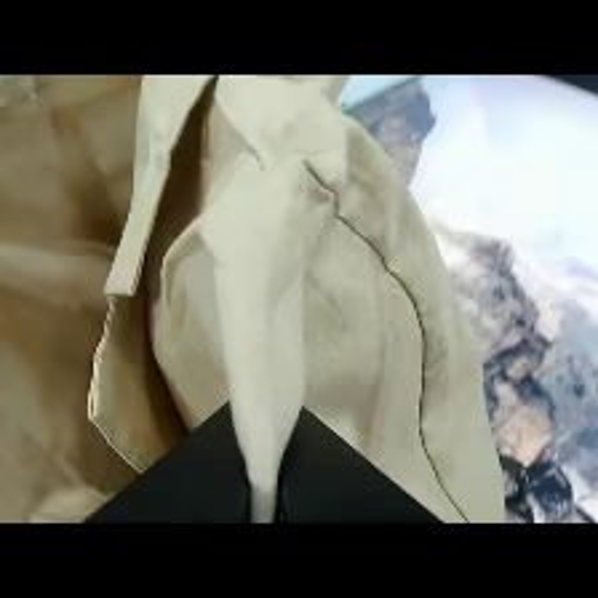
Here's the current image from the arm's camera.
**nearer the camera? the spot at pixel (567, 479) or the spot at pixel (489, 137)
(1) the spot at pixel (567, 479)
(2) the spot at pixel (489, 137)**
1

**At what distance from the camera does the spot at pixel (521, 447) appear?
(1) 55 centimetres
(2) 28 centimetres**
1

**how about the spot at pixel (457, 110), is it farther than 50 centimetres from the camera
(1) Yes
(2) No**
1

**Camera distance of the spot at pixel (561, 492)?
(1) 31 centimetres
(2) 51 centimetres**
2

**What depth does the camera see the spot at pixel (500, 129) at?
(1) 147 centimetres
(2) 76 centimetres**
2

